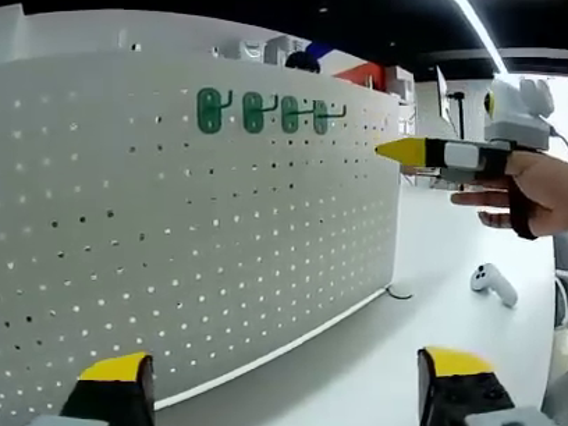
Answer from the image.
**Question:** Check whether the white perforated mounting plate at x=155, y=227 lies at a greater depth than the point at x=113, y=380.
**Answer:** Yes.

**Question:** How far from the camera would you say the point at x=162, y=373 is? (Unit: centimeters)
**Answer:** 27.0

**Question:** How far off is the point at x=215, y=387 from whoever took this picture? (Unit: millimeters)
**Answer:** 315

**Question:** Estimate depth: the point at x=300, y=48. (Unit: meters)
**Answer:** 3.035

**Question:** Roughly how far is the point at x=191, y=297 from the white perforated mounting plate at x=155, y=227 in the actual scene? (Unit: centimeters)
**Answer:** 8.4

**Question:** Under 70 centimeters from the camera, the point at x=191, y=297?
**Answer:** Yes.

